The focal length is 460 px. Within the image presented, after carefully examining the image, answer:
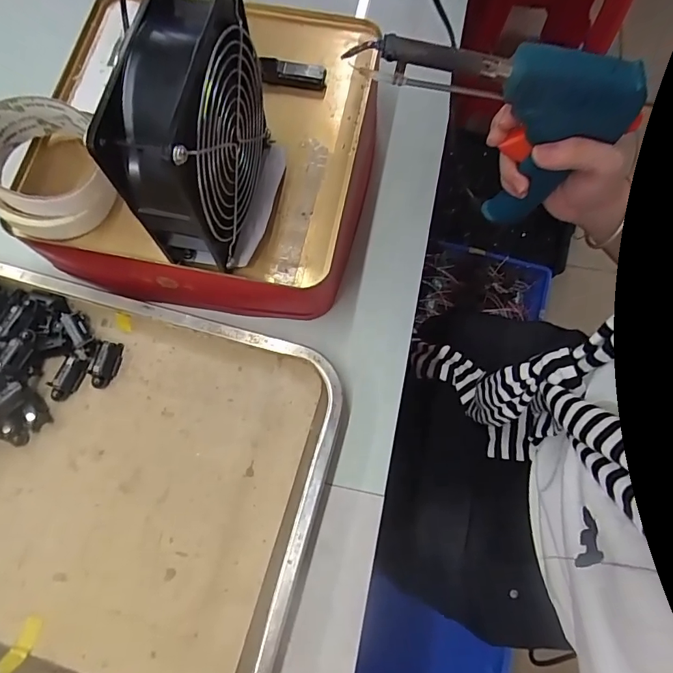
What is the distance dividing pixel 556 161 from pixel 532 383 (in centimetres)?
16.0

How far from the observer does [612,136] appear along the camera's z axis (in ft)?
1.018

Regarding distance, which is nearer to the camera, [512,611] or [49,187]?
[49,187]

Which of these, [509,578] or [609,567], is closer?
[609,567]

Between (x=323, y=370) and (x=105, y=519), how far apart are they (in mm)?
184

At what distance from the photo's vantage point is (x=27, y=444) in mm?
340

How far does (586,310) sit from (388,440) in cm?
115.3

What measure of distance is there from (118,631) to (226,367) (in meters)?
0.188

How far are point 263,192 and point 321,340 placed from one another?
0.388ft

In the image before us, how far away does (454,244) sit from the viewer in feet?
3.683

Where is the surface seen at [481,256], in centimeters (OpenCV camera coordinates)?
(34.3, -18.9, 109.9)

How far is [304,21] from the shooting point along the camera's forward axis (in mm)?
378

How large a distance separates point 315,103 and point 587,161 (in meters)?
0.198

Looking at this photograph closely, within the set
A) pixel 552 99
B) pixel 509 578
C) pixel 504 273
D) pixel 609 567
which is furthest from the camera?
pixel 504 273

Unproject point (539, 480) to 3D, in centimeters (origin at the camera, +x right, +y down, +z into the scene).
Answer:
(17.3, 12.2, 39.5)

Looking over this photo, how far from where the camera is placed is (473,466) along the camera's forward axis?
1.559 feet

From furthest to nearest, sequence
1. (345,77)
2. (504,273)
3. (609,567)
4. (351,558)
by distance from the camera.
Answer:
(504,273) → (345,77) → (351,558) → (609,567)

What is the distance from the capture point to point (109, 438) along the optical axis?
1.123 feet

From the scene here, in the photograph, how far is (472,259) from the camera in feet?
3.610

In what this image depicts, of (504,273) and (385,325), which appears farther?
(504,273)

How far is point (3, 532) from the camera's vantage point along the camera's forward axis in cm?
32.3

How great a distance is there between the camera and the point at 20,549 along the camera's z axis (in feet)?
1.051

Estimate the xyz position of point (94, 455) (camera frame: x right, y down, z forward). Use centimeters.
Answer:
(-17.6, 8.7, 33.8)
